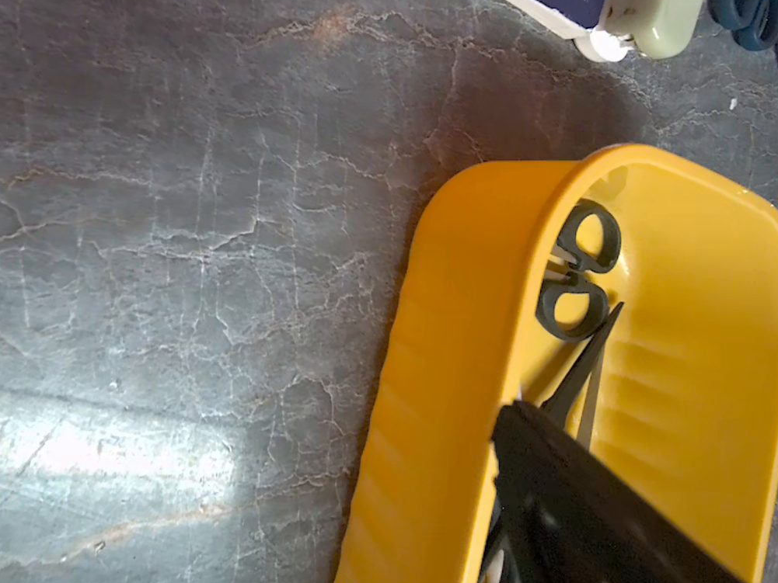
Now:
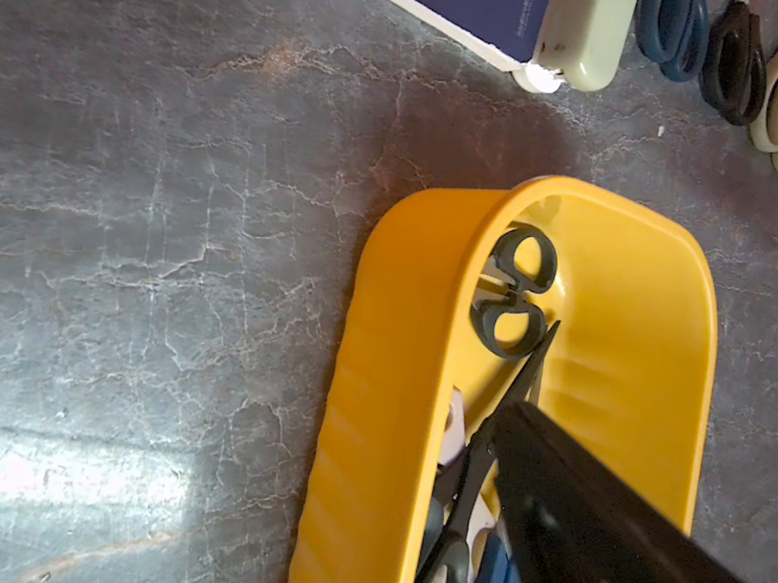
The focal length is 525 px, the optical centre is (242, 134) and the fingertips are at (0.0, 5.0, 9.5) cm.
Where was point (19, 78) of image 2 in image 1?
[69, 44]
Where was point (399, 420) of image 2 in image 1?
[458, 399]
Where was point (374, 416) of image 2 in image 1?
[430, 395]
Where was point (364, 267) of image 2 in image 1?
[418, 243]
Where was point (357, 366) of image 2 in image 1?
[413, 343]
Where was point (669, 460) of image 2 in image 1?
[745, 450]
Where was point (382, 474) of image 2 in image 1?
[440, 453]
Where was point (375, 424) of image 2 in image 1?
[431, 403]
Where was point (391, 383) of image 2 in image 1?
[452, 361]
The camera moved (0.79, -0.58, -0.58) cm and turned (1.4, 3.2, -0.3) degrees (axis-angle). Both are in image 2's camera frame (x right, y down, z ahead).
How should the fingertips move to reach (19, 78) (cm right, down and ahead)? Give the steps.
In image 1: (69, 44)
Lens distortion: small, but non-square pixels can throw off triangulation
Depth by eye ≈ 16.5 cm
Right of the camera = (x − centre x) × depth / focal length = (19 − 242) × 16.5 / 525 = -7.0 cm
Down from the camera = (y − centre y) × depth / focal length = (78 − 134) × 16.5 / 525 = -1.8 cm
From the fingertips = (right, down, depth) − fingertips = (-7.0, -1.8, 16.5) − (0.0, 5.0, 9.5) = (-7.0, -6.8, 7.0) cm
If I closed now, would that point be between the fingertips? no
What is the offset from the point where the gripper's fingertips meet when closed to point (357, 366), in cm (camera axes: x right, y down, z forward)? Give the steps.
In image 1: (413, 343)
Lens distortion: small
Without the rotation = (413, 343) rotated by (-1.4, -3.2, 0.3) degrees = (382, 355)
Shift in x = 382 − 357 = 25 px
Pixels from centre = 382 − 242 = 140 px
Depth = (focal length × move right − pixels from centre × move ahead) / shift = (525 × 0.79 − 140 × (-0.58)) / 25 = (414.75 − (-81.2)) / 25 = 495.95 / 25 = 19.8 cm
Right of the camera ≈ 4.3 cm
Down from the camera ≈ 8.2 cm
From the fingertips = (right, down, depth) − fingertips = (4.3, 8.2, 19.8) − (0.0, 5.0, 9.5) = (4.3, 3.2, 10.3) cm
If I closed now, would that point be between the fingertips? no
